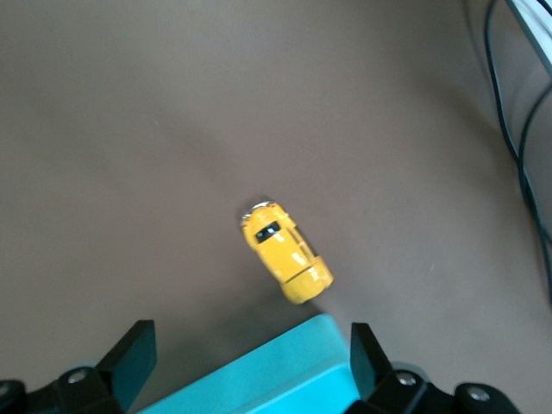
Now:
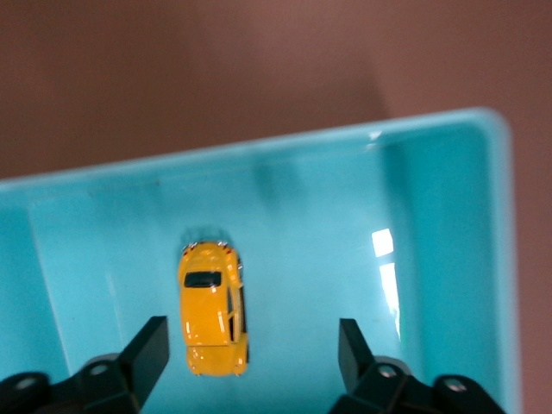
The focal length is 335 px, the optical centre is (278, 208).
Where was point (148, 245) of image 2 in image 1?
out of view
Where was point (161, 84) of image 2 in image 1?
[155, 338]
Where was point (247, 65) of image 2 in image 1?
[205, 307]
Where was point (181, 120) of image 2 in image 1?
[178, 353]
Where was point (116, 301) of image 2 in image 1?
out of view
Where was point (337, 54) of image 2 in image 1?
[260, 279]
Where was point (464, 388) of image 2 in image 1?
on the gripper
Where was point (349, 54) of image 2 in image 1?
[267, 276]
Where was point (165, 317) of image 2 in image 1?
on the gripper
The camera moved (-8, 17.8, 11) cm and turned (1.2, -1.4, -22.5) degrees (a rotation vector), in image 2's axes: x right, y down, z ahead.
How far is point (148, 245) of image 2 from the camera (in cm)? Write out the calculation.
Same point in image 1: out of view, so can't triangulate
Depth: about 26.3 cm
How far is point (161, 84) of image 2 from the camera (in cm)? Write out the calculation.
Same point in image 1: (155, 338)
Lens distortion: small
Corrected for the turn = (155, 338) rotated by (-1.2, 1.4, 22.5) degrees = (122, 289)
Disparity in y = 289 - 84 = 205 px
Pixels from centre = 289 - 208 = 81 px
Depth = (focal length * move down - pixels from centre * move ahead) / disparity = (335 * 17.8 - 81 * 11) / 205 = (5963 - 891) / 205 = 5072 / 205 = 24.7 cm
